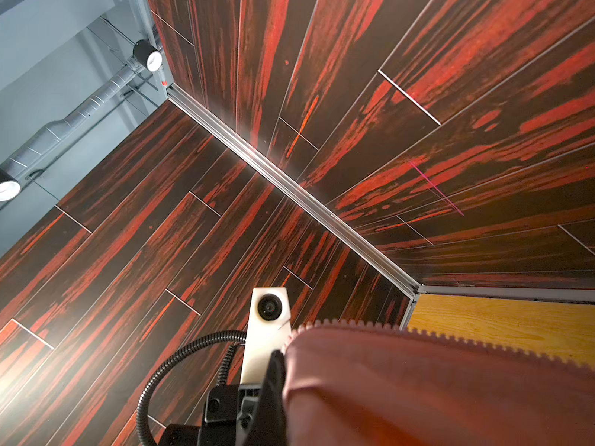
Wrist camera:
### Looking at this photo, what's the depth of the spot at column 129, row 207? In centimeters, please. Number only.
64.1

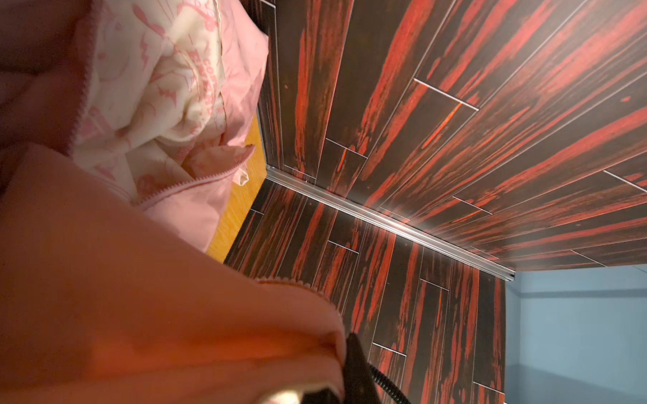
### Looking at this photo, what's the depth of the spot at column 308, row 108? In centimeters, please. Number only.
51.3

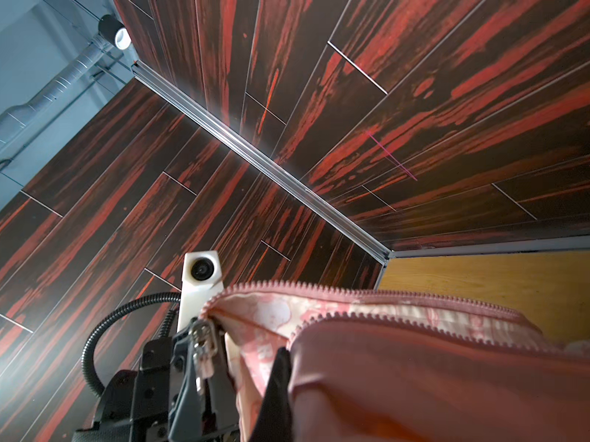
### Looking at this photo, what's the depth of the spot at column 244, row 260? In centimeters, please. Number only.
73.7

